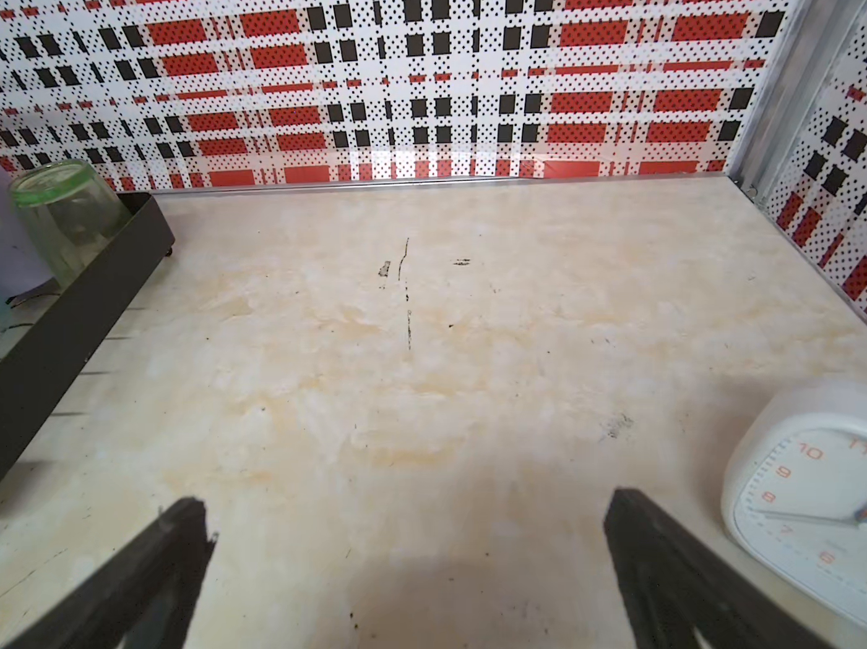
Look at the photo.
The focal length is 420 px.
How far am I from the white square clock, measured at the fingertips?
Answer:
~21.5 centimeters
